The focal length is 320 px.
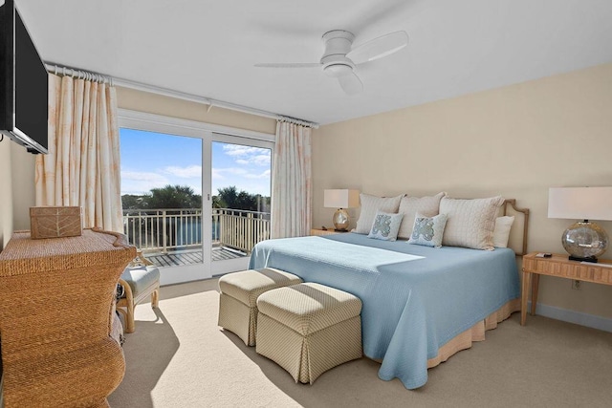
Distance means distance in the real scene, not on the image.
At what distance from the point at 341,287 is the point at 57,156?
2.94 meters

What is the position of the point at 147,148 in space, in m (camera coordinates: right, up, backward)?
(-1.91, 0.67, -3.91)

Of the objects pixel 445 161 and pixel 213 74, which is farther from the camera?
pixel 445 161

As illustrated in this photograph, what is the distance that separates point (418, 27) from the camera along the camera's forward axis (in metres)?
2.28

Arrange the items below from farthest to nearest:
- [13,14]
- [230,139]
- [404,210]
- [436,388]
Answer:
[230,139], [404,210], [436,388], [13,14]

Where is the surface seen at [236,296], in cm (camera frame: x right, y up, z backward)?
(-55, -73, -255)

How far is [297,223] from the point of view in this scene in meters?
5.17

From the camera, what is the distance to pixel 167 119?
393cm

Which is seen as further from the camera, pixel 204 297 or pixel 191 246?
pixel 191 246

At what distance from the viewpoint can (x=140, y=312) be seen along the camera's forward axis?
309 cm

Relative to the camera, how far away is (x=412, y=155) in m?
4.22

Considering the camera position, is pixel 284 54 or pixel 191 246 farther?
pixel 191 246

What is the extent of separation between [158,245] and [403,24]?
3.58m

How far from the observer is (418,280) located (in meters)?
2.02

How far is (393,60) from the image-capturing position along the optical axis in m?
2.84

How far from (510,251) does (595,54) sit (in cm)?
179

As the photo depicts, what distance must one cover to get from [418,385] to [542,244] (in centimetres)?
221

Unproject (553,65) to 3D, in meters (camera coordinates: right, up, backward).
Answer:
(2.18, 1.22, -2.86)

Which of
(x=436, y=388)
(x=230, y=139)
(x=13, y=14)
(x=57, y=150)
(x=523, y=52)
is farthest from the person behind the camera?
(x=230, y=139)

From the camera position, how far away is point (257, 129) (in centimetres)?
478

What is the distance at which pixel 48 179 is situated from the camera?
10.00ft

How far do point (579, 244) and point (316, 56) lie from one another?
2703mm

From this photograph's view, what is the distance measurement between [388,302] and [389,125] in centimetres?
301
